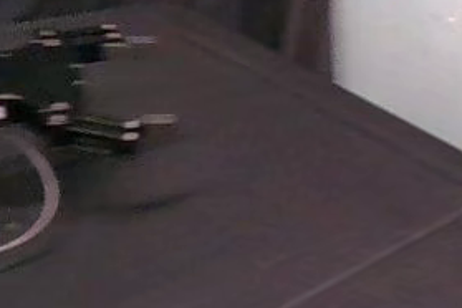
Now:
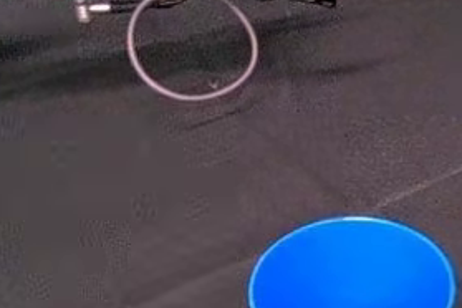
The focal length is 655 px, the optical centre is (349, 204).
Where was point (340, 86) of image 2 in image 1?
[149, 225]
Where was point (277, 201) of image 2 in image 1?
out of view
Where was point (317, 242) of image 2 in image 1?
out of view
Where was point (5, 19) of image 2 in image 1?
out of view
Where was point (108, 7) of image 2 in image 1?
out of view
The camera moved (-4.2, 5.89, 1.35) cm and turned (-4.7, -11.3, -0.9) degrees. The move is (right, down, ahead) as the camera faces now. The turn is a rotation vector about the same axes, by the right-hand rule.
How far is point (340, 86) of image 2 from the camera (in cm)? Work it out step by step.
In image 1: (149, 225)
Lens distortion: small
With the camera's turn undone = (149, 225) rotated by (4.7, 11.3, 0.9) degrees = (284, 169)
Shift in y = 169 - 86 = 83 px
Pixels from centre = 169 - 204 = -35 px
Depth = (focal length · move down - pixels from centre · move ahead) / shift = (655 · 5.89 - (-35) · 1.35) / 83 = (3857.95 - (-47.25)) / 83 = 3905.2 / 83 = 47.1 cm
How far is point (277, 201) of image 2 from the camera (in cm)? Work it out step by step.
In image 1: out of view, so can't triangulate
Depth ≈ 37.0 cm
